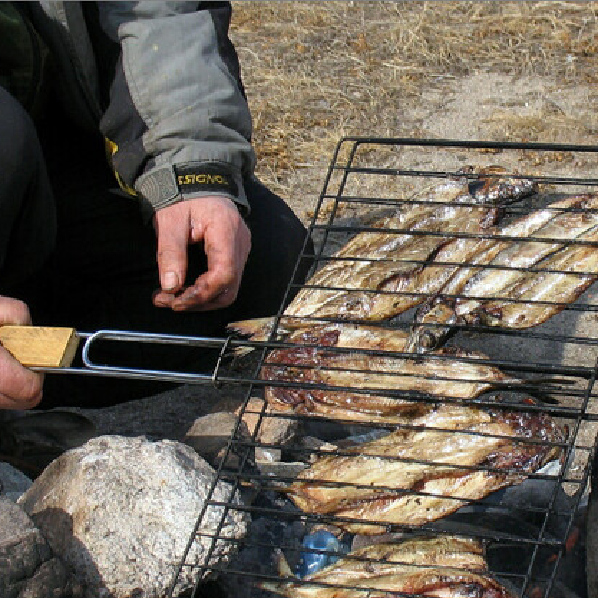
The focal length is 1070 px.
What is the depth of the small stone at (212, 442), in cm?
354.3
